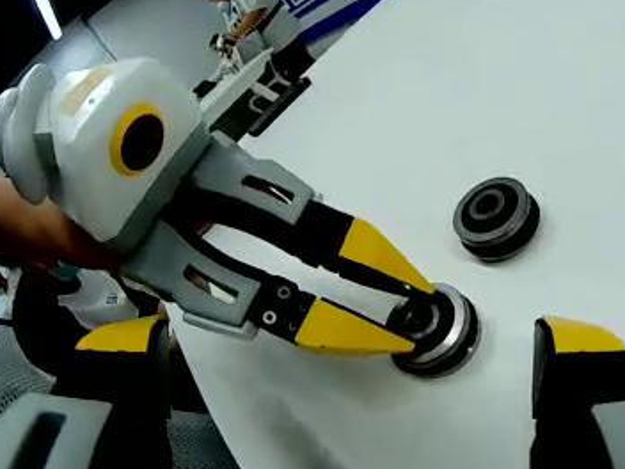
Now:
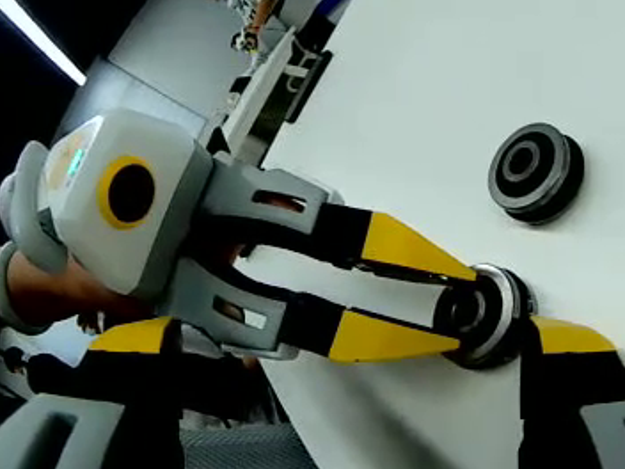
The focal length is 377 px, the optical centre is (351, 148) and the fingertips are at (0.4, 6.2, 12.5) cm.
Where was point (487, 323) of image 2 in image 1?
[438, 333]
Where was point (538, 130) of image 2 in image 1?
[506, 183]
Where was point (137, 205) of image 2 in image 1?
[143, 155]
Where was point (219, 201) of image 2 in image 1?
[208, 177]
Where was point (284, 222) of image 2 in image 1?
[270, 209]
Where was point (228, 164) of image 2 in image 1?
[223, 144]
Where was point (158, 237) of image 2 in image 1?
[148, 194]
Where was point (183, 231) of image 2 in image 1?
[168, 196]
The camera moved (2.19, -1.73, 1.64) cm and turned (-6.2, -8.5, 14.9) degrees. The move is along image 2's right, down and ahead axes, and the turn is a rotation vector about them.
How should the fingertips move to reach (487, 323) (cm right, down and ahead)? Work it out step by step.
Match in image 1: (438, 333)
Lens distortion: significant, but it mostly cancels in the depth
Without the rotation = (438, 333) rotated by (6.2, 8.5, -14.9) degrees = (535, 258)
Shift in y = 258 - 323 = -65 px
Pixels from centre = 258 - 148 = 110 px
Depth = (focal length * move down - pixels from centre * move ahead) / shift = (377 * (-1.73) - 110 * 1.64) / (-65) = (-652.21 - 180.4) / (-65) = -832.61 / (-65) = 12.8 cm
Right of the camera: about 5.3 cm
Down from the camera: about 6.8 cm
From the fingertips = (right, down, depth) - fingertips = (5.3, 6.8, 12.8) - (0.4, 6.2, 12.5) = (4.9, 0.6, 0.3) cm
If I closed now, would that point be between the fingertips? maybe
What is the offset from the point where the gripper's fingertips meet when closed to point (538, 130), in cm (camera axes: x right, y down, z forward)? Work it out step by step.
Match in image 1: (506, 183)
Lens distortion: significant, but it mostly cancels in the depth
Without the rotation = (506, 183) rotated by (6.2, 8.5, -14.9) degrees = (575, 92)
Shift in y = 92 - 130 = -38 px
Pixels from centre = 92 - 148 = -56 px
Depth = (focal length * move down - pixels from centre * move ahead) / shift = (377 * (-1.73) - (-56) * 1.64) / (-38) = (-652.21 - (-91.84)) / (-38) = -560.37 / (-38) = 14.7 cm
Right of the camera: about 8.0 cm
Down from the camera: about -0.7 cm
From the fingertips = (right, down, depth) - fingertips = (8.0, -0.7, 14.7) - (0.4, 6.2, 12.5) = (7.6, -6.9, 2.2) cm
If I closed now, would that point be between the fingertips? no
